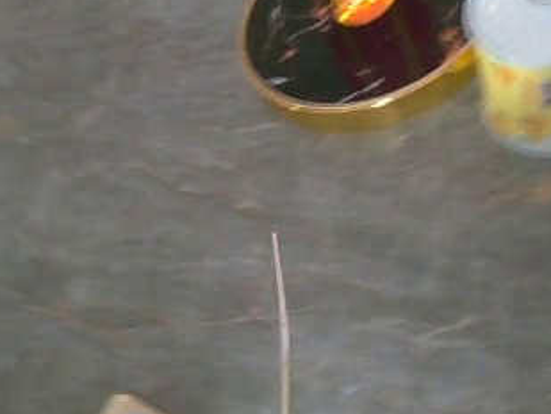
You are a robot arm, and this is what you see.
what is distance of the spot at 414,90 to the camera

35.9 cm

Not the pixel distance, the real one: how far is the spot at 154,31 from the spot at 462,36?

23.2 cm

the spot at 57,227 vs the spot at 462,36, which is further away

The spot at 57,227

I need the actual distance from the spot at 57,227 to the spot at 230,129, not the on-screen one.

12.5 cm

